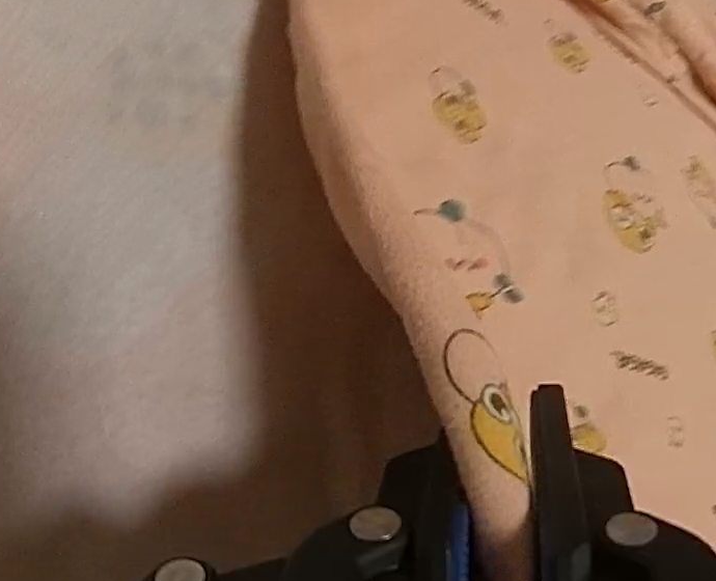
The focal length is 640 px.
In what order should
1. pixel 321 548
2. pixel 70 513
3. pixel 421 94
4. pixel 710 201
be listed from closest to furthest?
pixel 321 548 → pixel 70 513 → pixel 421 94 → pixel 710 201

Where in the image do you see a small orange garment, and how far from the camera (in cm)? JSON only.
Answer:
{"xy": [571, 209], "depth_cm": 22.1}

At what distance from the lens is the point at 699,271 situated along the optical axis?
26.7 centimetres

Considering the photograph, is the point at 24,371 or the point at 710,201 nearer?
the point at 24,371

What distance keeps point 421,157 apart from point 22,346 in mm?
123

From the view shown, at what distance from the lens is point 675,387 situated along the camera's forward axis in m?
0.229

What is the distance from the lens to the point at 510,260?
0.644ft

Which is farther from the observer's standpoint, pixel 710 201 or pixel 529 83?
pixel 710 201

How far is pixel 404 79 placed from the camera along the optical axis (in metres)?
0.190

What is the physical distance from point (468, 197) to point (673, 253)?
123mm

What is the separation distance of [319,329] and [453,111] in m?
0.090

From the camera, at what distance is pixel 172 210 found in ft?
0.465

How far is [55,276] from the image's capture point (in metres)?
0.123

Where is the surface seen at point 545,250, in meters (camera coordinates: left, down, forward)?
(-0.063, -0.013, 0.207)

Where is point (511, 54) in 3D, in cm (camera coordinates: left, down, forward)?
(-5.6, -9.0, 22.7)

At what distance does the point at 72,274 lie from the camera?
0.125 metres

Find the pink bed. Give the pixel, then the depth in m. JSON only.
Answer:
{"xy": [0, 32], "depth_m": 0.125}

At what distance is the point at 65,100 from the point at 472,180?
0.406 feet

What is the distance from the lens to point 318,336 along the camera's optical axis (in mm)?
154
